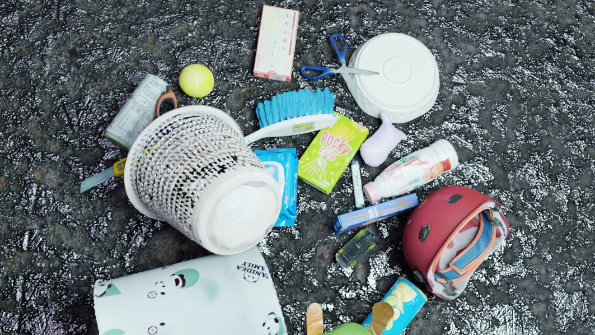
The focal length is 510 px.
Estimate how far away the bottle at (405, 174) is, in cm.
103.8
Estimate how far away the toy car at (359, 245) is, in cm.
99.7
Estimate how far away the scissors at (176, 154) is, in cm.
98.4
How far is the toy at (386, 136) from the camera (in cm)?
105.0
